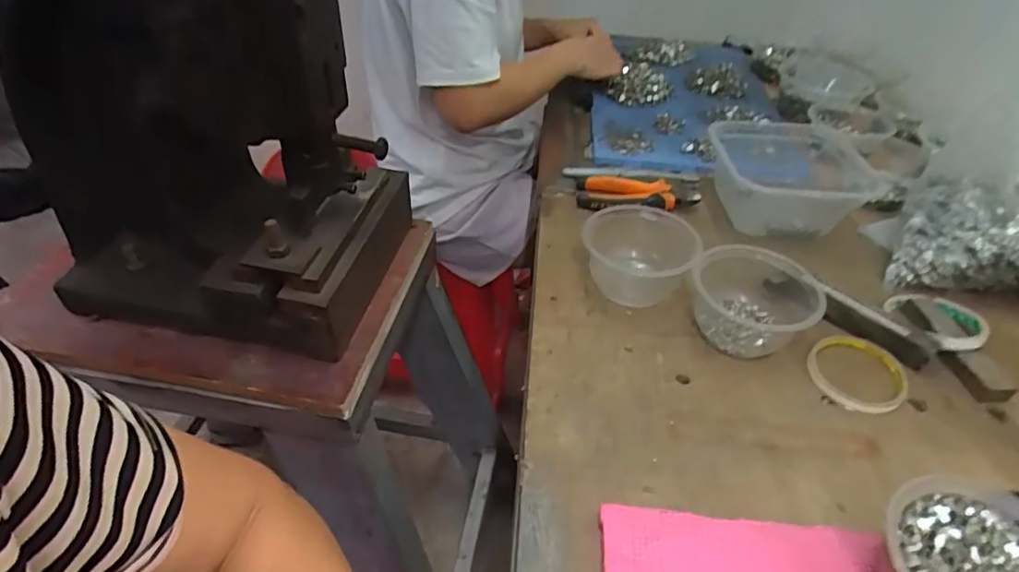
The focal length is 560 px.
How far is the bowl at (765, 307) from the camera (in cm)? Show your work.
Edges: (691, 301), (826, 301)
Real size ≈ 13.1 cm
Size in pixels = 826 - 691 = 135 px
Depth = focal length × real size / size in pixels = 560 × 13.1 / 135 = 54.3 cm
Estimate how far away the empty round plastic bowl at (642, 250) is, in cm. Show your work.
Edges: (584, 247), (703, 247)
Real size ≈ 12.4 cm
Size in pixels = 703 - 584 = 119 px
Depth = focal length × real size / size in pixels = 560 × 12.4 / 119 = 58.4 cm
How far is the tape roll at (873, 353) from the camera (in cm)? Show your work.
Edges: (811, 348), (903, 402)
Real size ≈ 9.8 cm
Size in pixels = √((903 - 811)² + (402 - 348)²) = 107 px
Depth = focal length × real size / size in pixels = 560 × 9.8 / 107 = 51.3 cm
